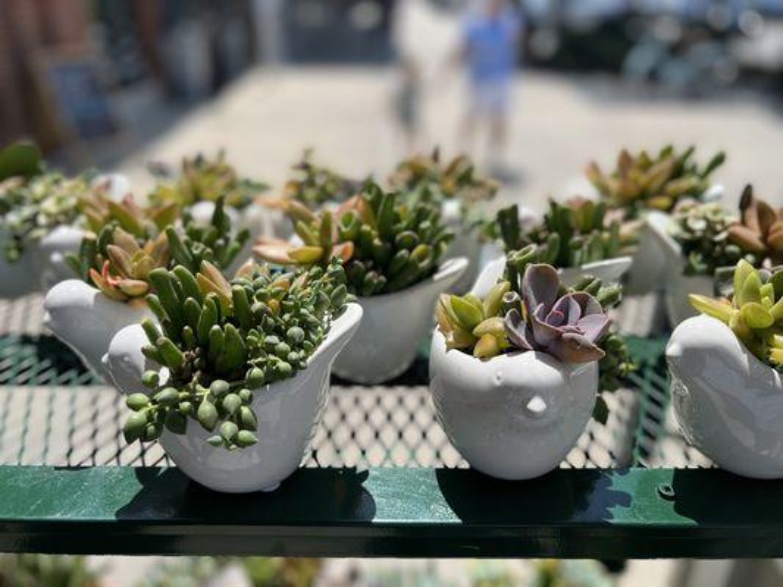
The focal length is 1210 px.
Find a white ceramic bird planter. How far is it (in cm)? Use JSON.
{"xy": [271, 410], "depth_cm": 62.5}
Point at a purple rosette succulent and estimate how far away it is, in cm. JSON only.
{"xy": [557, 319], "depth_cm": 63.4}
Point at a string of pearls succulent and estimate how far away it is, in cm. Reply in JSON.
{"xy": [228, 345], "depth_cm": 60.9}
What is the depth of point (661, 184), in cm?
86.6
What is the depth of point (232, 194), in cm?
86.9
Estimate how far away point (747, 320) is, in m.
0.636
